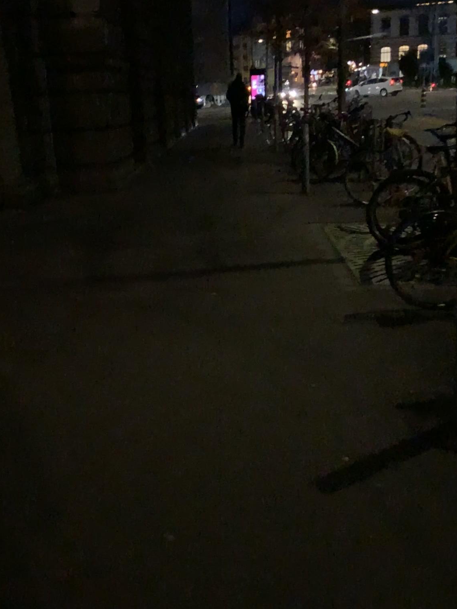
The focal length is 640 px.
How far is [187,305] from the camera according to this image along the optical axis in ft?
14.1

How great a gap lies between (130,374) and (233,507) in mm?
1198

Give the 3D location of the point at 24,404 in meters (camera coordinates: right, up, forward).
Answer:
(-0.96, -0.48, 3.04)

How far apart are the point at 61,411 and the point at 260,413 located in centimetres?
92

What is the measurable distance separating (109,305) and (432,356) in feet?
6.89

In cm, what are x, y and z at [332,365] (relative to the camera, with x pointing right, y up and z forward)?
(55, -32, 342)

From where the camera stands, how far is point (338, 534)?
2159mm

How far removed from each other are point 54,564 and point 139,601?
0.32 m

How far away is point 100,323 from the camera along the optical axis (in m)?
4.02

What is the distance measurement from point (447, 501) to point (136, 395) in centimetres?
147

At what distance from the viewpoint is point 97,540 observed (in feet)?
7.03

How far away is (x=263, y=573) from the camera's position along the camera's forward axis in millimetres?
1995

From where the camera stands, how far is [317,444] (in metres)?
2.70

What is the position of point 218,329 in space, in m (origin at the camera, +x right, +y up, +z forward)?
(-0.06, -0.15, 3.91)

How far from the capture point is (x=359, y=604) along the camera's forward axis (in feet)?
6.16

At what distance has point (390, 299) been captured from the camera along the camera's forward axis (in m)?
4.45

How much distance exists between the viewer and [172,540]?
2.14m
